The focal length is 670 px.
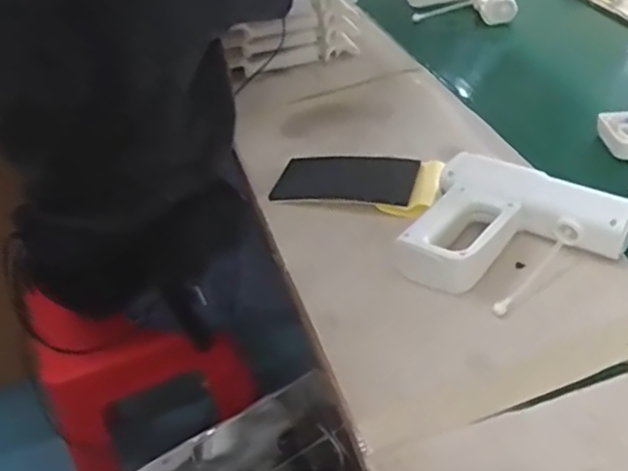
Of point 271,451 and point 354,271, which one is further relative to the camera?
point 271,451

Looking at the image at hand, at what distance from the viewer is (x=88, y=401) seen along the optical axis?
1035mm

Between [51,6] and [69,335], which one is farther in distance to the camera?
[69,335]

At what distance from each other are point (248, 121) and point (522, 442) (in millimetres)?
637

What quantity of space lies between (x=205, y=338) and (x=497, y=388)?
0.578 meters

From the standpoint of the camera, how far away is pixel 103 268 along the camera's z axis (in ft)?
3.826

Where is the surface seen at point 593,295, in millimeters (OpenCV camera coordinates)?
(280, 60, 652)

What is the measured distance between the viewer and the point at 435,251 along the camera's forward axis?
2.232 feet

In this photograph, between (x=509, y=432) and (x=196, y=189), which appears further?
(x=196, y=189)

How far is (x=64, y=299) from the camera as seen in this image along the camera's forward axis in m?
1.200

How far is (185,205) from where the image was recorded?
1.007m

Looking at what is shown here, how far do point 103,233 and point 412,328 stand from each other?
0.567m

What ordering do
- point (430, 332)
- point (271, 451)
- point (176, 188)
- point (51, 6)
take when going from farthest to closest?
point (271, 451), point (176, 188), point (51, 6), point (430, 332)

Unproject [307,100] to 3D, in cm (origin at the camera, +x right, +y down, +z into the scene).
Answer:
(-1.1, -21.5, 106.5)

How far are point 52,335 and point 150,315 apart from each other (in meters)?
0.144

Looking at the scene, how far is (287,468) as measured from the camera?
114.6 cm

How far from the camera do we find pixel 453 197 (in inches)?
29.27

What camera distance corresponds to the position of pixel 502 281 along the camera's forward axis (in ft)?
2.280

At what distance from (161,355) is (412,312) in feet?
1.734

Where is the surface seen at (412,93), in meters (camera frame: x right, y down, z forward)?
(0.146, -0.210, 0.979)

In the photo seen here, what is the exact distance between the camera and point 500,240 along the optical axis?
703 mm

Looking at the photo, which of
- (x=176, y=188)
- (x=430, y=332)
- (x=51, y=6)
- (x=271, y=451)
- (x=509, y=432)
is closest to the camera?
(x=509, y=432)

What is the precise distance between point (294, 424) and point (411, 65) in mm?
642
